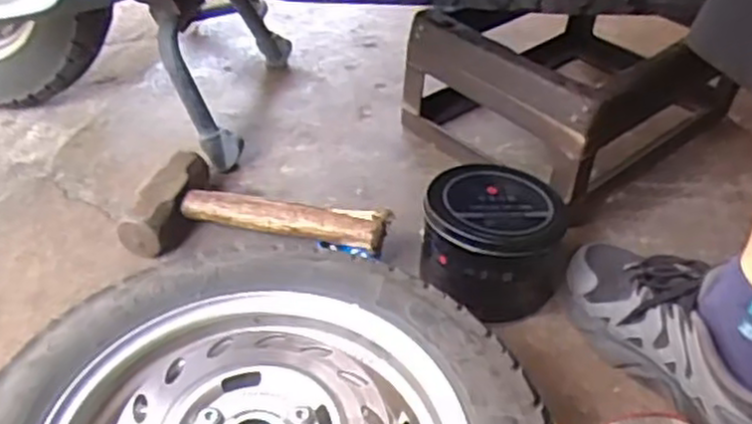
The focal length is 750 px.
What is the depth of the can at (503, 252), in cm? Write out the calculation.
Edge pixels: (494, 164), (494, 323)
Real span parallel to the image plane: about 14.8 cm
Apparent span = 323 - 164 = 159 px
Depth = focal length * real span / apparent span = 750 * 14.8 / 159 = 69.8 cm
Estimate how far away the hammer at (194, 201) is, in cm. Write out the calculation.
Edge pixels: (120, 220), (394, 217)
Real span parallel to the image plane: about 27.5 cm
Apparent span = sqrt((394 - 120)^2 + (220 - 217)^2) = 274 px
Depth = focal length * real span / apparent span = 750 * 27.5 / 274 = 75.3 cm
